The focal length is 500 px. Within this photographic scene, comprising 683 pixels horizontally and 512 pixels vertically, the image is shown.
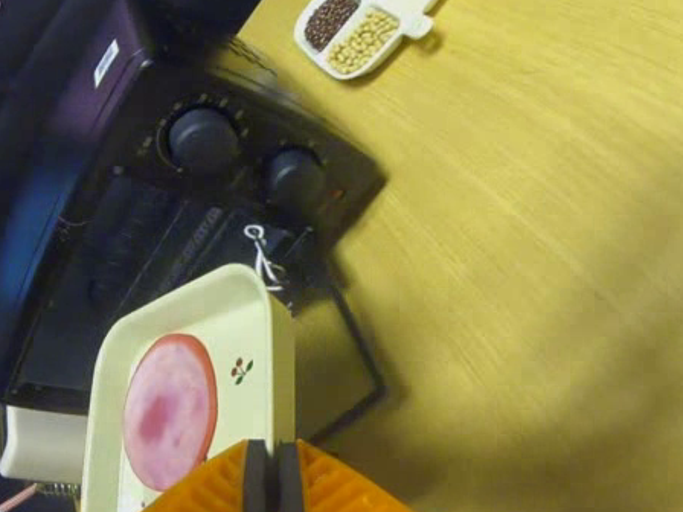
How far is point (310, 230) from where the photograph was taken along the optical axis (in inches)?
13.44

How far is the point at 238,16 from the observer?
0.705m

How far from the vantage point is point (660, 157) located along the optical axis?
0.704ft

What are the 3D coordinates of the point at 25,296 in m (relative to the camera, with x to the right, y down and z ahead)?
(-0.206, 0.032, 0.281)

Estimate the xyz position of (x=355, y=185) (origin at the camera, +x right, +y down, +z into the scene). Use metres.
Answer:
(0.010, -0.054, 0.332)

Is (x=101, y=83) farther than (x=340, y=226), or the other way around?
(x=340, y=226)

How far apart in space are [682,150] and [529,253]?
0.109m

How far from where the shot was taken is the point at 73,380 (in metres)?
0.358

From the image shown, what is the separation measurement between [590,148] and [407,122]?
0.145 metres

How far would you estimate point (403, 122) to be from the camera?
14.02 inches

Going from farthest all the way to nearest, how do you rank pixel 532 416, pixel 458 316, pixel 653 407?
pixel 458 316 > pixel 532 416 > pixel 653 407

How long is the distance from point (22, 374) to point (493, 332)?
33.9 cm

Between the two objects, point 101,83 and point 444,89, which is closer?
point 101,83

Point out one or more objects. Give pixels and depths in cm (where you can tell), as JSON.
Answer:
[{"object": "pale wood-grain desk", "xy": [650, 212], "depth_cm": 21.5}, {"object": "cream rectangular tray", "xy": [253, 348]}, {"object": "black boxy toaster oven", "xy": [179, 197]}]

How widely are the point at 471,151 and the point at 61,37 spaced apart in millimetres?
648

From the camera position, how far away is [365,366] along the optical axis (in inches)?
12.65

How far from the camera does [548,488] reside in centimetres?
21.1

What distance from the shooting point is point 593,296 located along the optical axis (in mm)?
228
